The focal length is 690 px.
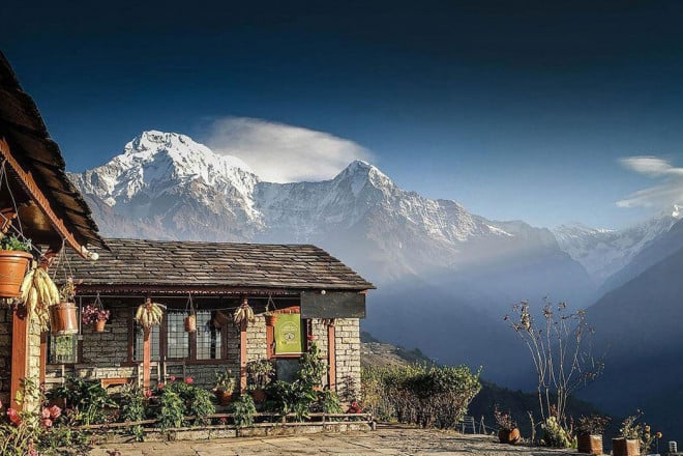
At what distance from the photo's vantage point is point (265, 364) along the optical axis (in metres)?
15.7

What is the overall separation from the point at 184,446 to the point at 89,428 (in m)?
1.66

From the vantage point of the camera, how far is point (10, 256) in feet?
18.8

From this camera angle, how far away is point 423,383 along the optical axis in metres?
17.0

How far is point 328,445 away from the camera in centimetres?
1244

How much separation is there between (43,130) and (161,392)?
9273mm

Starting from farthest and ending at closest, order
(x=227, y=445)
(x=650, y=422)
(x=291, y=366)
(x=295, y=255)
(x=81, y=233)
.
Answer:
(x=650, y=422), (x=295, y=255), (x=291, y=366), (x=227, y=445), (x=81, y=233)

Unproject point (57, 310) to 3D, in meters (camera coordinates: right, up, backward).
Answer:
(-3.37, -0.97, -8.12)

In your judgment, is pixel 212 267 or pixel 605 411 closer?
pixel 212 267

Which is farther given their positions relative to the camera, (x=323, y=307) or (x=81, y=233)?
(x=323, y=307)

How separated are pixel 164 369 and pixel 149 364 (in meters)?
2.03

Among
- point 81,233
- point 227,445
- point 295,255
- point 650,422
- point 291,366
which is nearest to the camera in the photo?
point 81,233

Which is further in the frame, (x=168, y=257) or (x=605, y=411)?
(x=605, y=411)

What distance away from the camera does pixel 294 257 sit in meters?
18.2

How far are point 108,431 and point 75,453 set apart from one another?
9.18ft

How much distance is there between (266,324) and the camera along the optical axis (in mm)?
16594

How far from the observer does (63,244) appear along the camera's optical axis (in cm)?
878

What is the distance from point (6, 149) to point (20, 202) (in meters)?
1.54

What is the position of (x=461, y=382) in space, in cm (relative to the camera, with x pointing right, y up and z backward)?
(288, -373, -1655)

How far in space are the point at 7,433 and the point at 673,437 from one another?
62.1 metres

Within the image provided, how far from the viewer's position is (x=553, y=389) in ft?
194

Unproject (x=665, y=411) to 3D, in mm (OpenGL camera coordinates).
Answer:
(33469, -18950, -70750)

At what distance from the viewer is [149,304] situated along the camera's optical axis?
1417cm
